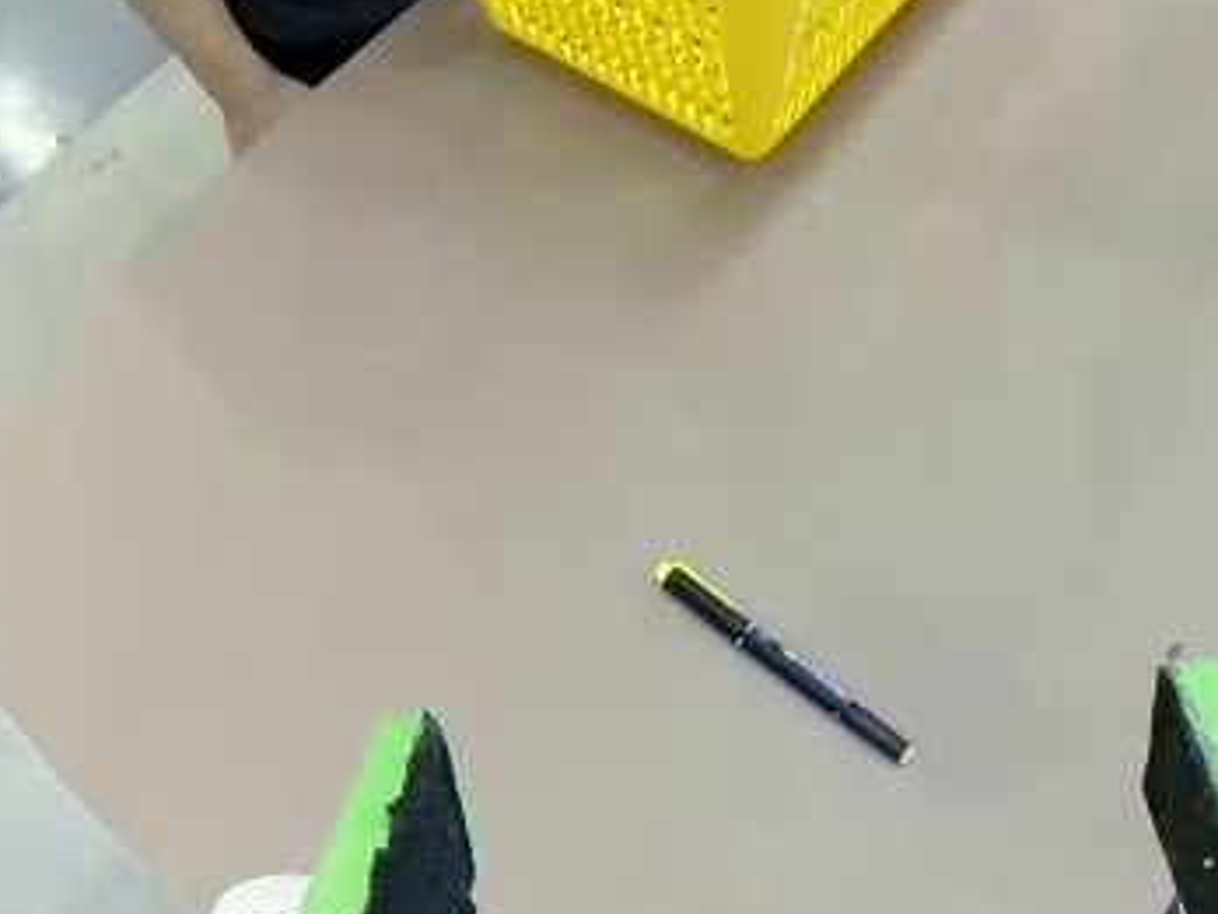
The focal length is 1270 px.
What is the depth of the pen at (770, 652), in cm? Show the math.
Physical span: about 13.0 cm
Edges: (664, 569), (903, 757)
Apparent span = sqrt((903 - 664)^2 + (757 - 569)^2) = 304 px
Distance from the camera = focal length * physical span / apparent span = 1270 * 13.0 / 304 = 54.3 cm
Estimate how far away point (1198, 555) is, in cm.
55.0
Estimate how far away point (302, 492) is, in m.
0.57
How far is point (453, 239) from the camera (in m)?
0.64
